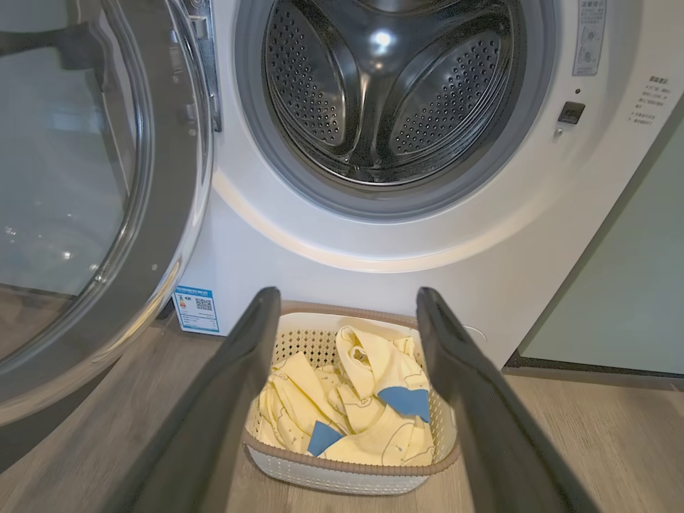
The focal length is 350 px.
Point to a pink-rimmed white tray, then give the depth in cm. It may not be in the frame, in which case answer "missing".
missing

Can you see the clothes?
Yep

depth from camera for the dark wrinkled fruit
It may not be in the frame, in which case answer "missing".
missing

